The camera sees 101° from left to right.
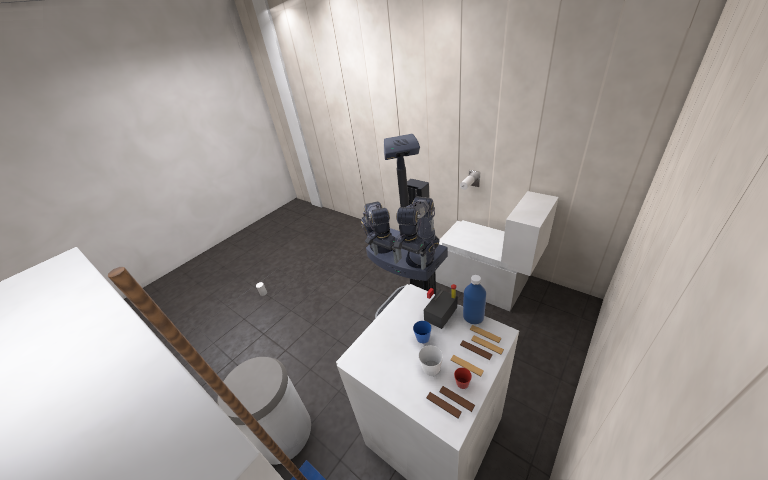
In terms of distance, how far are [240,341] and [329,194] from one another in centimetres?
211.3

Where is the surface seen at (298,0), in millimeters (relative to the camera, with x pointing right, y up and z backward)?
(-759, 2126, -2831)

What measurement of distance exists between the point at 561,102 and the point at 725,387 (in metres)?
2.163

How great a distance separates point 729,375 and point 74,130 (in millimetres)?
3911

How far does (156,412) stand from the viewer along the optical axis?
287mm

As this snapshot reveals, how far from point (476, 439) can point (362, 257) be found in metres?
2.224

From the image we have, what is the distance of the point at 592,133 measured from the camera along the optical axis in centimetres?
201.9

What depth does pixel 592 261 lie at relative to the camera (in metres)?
2.468

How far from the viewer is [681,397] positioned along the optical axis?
1.287 ft

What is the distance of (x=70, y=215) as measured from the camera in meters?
2.808

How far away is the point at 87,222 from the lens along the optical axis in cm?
291.2

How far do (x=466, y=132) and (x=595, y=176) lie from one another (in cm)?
95.9

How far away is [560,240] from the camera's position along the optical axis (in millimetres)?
2536

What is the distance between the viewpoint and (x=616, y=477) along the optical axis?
0.538m

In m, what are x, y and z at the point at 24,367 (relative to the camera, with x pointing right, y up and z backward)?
(-0.392, -0.139, -0.348)

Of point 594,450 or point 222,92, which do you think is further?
point 222,92

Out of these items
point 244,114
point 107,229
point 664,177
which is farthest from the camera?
point 244,114

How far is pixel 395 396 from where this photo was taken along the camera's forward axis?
1287mm

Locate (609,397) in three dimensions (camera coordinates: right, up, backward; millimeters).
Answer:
(602, -420, -851)

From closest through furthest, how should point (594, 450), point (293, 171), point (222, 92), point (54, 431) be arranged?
point (54, 431), point (594, 450), point (222, 92), point (293, 171)

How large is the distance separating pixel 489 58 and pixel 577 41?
1.703ft

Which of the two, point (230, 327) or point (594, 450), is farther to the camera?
point (230, 327)

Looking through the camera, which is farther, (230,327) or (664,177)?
(230,327)
